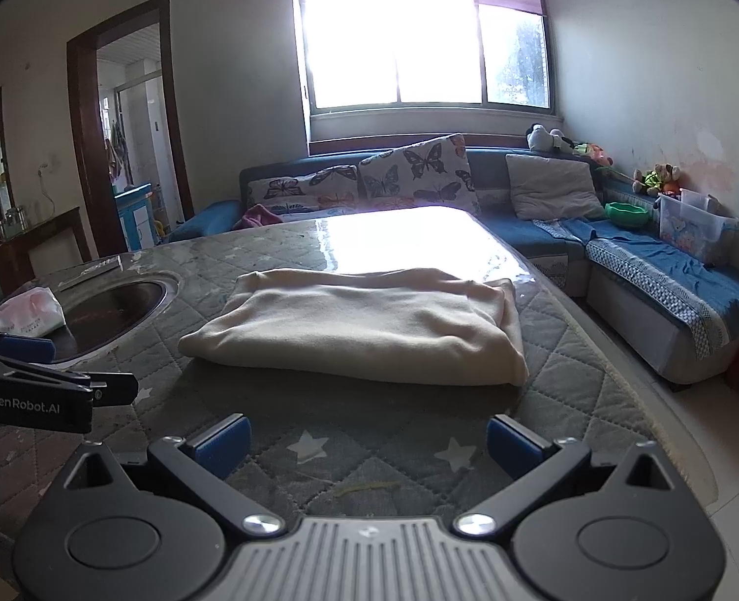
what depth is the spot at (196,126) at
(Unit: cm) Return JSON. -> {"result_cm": 189.3}
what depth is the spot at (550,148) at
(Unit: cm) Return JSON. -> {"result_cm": 205.8}
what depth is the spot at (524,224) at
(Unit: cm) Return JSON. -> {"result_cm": 176.8}
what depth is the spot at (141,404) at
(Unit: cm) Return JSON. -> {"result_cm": 25.1}
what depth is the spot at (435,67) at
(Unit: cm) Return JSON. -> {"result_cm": 250.7}
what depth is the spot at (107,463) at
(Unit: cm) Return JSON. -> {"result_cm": 6.1}
